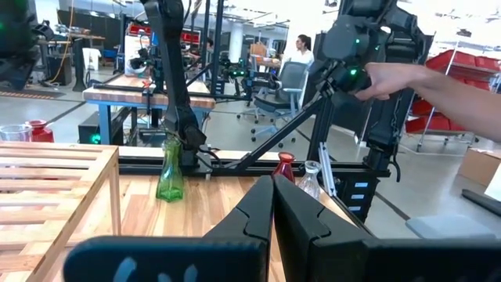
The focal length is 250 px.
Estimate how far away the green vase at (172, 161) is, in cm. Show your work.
Real size ~ 15.3 cm
Edges: (168, 201), (176, 137)
Apparent size = sqrt((176 - 168)**2 + (201 - 137)**2) = 64 px
Depth = focal length * real size / apparent size = 250 * 15.3 / 64 = 59.8 cm
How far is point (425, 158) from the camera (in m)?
3.95
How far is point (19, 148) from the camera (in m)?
0.33
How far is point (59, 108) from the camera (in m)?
3.62
